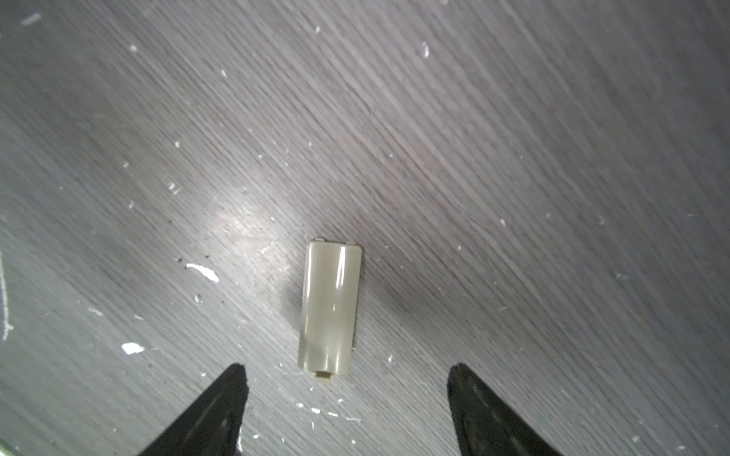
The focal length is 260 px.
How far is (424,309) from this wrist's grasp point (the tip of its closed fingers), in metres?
0.04

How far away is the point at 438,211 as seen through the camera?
105 millimetres

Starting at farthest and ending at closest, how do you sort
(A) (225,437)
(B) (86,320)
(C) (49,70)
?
(B) (86,320) → (C) (49,70) → (A) (225,437)

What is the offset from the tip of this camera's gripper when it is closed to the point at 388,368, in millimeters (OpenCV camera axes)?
(20, 12, 30)

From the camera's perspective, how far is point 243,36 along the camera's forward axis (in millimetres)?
96

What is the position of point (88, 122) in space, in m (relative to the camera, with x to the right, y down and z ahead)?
(-0.109, -0.043, 0.107)

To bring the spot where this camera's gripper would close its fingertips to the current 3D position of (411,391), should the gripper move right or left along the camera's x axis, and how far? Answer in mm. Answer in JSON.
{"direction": "right", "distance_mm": 32}

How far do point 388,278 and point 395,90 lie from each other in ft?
0.23

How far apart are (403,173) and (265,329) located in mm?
93

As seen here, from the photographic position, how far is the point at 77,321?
5.17 inches

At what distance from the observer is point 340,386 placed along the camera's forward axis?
0.420ft

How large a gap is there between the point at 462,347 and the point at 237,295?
0.352 feet

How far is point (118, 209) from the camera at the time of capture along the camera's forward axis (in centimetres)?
11.5

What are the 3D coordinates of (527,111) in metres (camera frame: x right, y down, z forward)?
(0.067, -0.042, 0.095)

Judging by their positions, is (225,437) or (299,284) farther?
(299,284)

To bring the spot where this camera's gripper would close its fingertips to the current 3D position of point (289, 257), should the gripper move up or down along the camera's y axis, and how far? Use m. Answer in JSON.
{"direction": "up", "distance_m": 0.039}

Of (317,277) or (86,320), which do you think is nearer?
(317,277)

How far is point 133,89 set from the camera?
10.3 cm

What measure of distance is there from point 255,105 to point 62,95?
8.2 centimetres

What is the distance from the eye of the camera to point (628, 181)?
9.8cm

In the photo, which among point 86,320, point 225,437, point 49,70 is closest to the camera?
point 225,437

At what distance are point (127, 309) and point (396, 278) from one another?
0.13 m

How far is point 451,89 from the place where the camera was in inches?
3.74

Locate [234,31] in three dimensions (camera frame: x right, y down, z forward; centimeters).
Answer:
(-4.2, -7.0, 9.6)

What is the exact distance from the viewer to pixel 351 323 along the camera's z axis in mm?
113

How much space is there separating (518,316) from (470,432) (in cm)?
5.4

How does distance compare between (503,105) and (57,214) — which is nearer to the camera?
(503,105)
